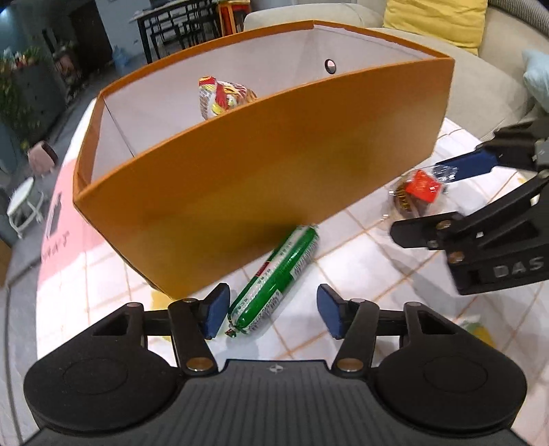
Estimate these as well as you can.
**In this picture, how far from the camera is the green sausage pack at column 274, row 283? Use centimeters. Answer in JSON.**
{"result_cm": 14.8}

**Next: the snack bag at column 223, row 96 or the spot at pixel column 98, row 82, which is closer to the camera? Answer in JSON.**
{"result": "snack bag at column 223, row 96"}

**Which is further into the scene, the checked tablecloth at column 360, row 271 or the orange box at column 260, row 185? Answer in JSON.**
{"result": "checked tablecloth"}

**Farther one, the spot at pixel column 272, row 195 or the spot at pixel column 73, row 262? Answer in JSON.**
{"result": "spot at pixel column 73, row 262"}

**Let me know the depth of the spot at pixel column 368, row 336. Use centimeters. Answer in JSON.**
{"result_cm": 7.4}

